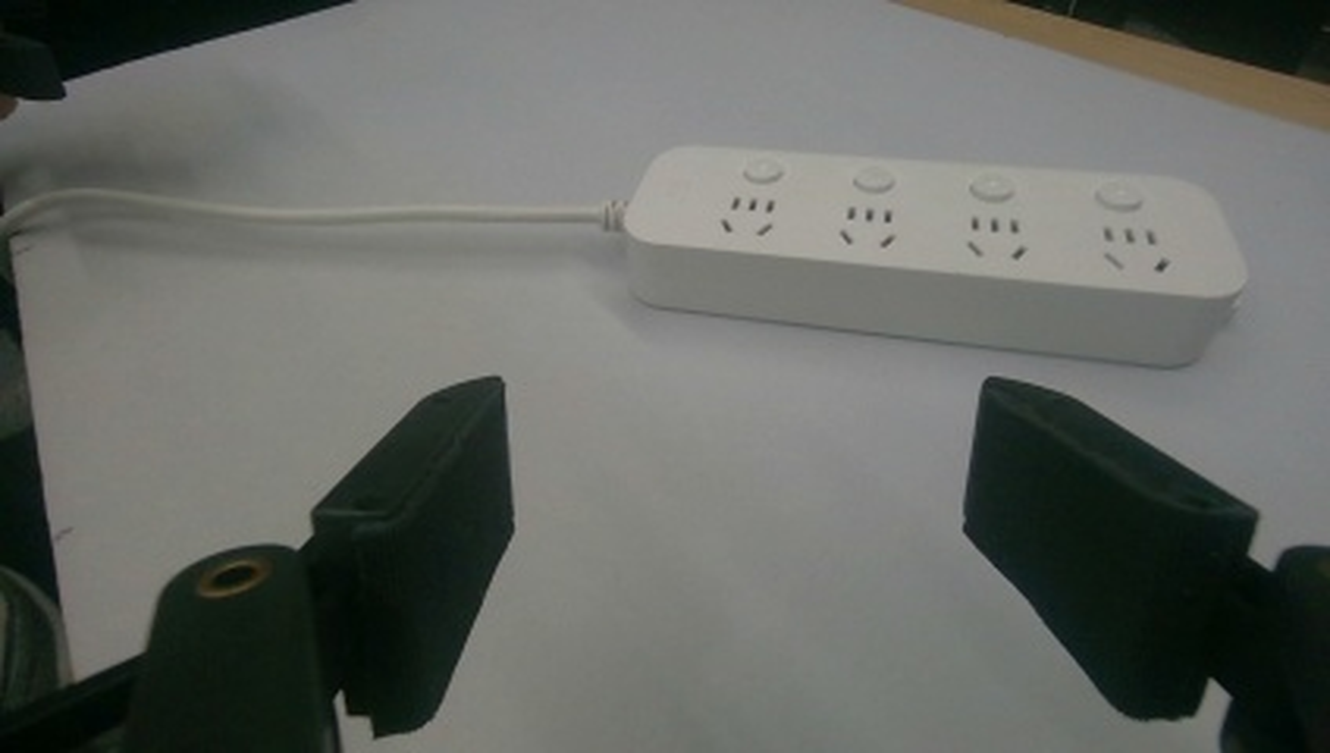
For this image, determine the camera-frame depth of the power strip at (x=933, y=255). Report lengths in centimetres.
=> 22.3 cm.
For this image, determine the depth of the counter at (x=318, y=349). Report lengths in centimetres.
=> 25.9 cm.
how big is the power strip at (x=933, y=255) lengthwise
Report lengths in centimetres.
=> 19.9 cm.
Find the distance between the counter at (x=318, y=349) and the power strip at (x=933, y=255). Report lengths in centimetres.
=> 22.4 cm.
